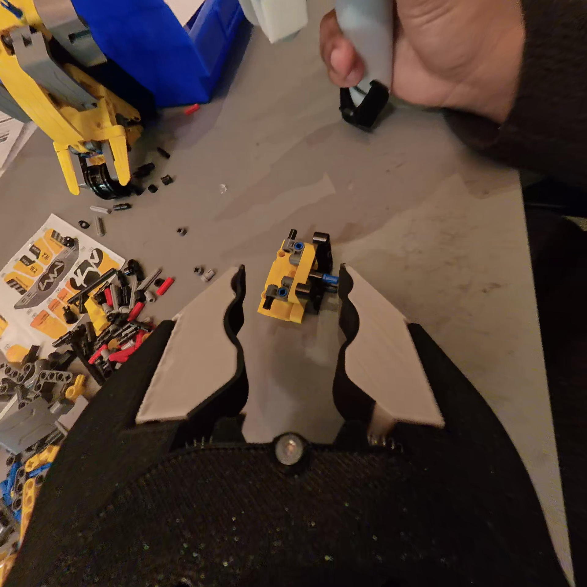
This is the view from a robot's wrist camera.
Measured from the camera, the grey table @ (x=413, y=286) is 15.6 cm away.
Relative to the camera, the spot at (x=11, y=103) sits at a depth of 18.6 cm.
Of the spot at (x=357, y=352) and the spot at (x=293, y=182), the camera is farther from the spot at (x=293, y=182).
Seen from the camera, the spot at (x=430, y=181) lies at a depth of 17.9 cm.
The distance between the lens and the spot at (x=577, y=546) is 10.6 cm.
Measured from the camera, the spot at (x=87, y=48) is 16.6 cm away.
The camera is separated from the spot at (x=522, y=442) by 11.9 cm.
